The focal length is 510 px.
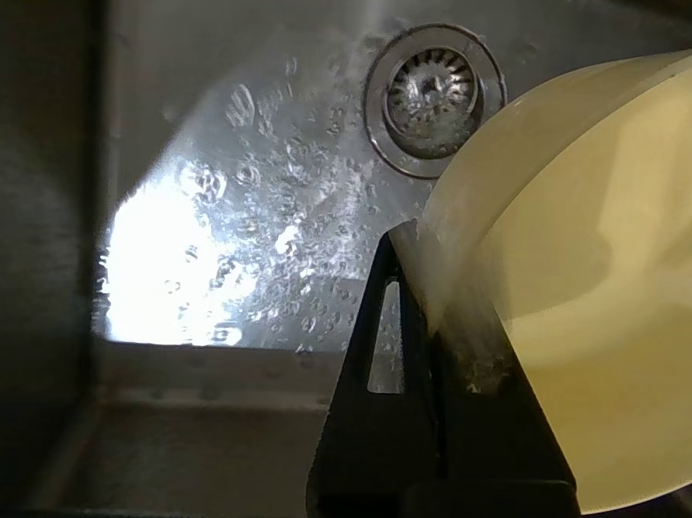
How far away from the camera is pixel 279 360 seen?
16.71 inches

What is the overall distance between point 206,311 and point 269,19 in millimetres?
226

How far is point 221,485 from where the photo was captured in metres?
0.351

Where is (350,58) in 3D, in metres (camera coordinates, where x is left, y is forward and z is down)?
(-0.004, 0.390, -0.154)

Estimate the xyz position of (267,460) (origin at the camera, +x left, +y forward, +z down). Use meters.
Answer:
(0.058, 0.377, 0.150)

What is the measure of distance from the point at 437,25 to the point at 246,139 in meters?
0.174

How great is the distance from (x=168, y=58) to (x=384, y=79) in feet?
0.526

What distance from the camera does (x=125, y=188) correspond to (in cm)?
37.5

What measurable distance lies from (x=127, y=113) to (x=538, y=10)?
1.094 ft

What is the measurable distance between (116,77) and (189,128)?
5.8cm

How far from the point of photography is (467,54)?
0.404 m

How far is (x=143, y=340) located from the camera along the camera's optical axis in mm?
398

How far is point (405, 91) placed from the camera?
40.2cm

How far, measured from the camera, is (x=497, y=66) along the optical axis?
41.2 centimetres

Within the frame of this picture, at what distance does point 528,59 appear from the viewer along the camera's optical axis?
416 mm

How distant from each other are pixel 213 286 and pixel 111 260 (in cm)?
7.6

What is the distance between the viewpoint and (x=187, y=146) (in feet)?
1.243

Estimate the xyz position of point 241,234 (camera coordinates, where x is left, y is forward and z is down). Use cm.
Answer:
(8.0, 39.9, -1.9)
